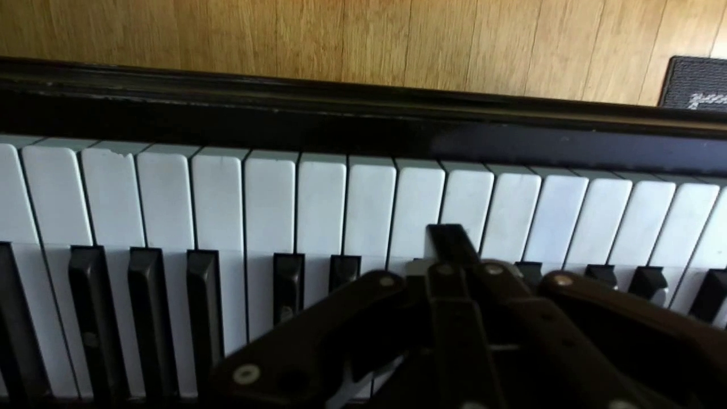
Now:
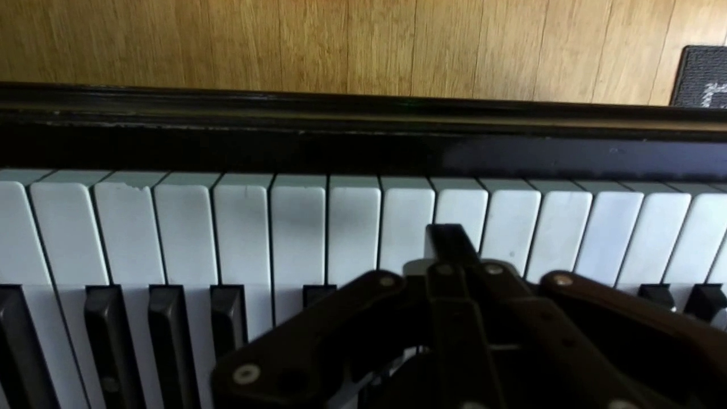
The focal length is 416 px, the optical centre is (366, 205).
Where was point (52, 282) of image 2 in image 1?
[39, 240]
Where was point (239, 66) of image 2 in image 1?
[235, 59]
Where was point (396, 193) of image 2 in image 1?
[360, 169]
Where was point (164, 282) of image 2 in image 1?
[144, 245]
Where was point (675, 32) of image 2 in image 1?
[662, 42]
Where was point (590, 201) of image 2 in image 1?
[540, 184]
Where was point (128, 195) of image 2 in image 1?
[112, 161]
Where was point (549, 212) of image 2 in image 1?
[502, 192]
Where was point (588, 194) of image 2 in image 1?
[538, 177]
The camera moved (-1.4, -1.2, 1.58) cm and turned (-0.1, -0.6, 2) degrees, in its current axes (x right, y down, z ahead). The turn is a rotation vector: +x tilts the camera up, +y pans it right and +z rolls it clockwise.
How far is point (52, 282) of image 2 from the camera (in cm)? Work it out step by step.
Same point in image 1: (39, 240)
Lens distortion: small
With the camera's turn undone = (39, 240) rotated by (0.1, 0.6, -2) degrees = (47, 250)
Disparity in y = 250 − 282 = -32 px
Pixels from centre = 250 − 205 = 45 px
Depth = (focal length × move down − pixels from centre × move ahead) / disparity = (416 × (-1.2) − 45 × 1.58) / (-32) = (-499.2 − 71.1) / (-32) = -570.3 / (-32) = 17.8 cm
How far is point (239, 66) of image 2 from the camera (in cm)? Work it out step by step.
Same point in image 1: (235, 59)
Lens distortion: small
With the camera's turn undone = (235, 59) rotated by (0.1, 0.6, -2) degrees = (235, 63)
Disparity in x = 235 − 239 = -4 px, too small to triangulate
Estimated depth ≈ 85.6 cm
